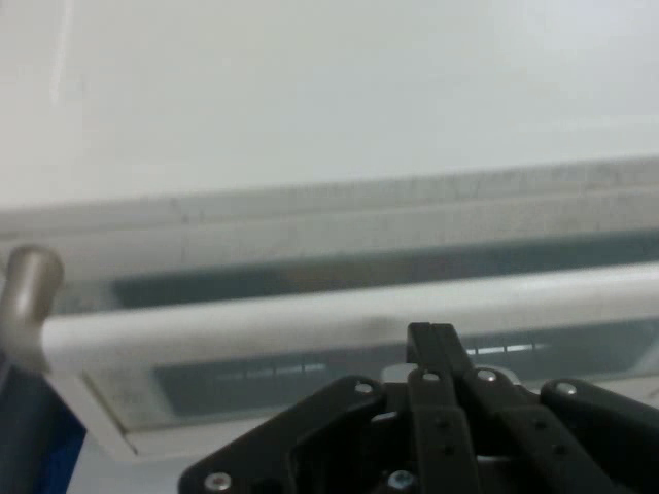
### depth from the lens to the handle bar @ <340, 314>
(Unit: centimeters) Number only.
23.7

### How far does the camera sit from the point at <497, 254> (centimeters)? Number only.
29.2

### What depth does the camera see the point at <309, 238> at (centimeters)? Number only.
27.0

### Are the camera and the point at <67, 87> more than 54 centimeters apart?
No

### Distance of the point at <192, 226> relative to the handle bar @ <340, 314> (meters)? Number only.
0.073

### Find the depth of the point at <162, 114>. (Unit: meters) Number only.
0.274

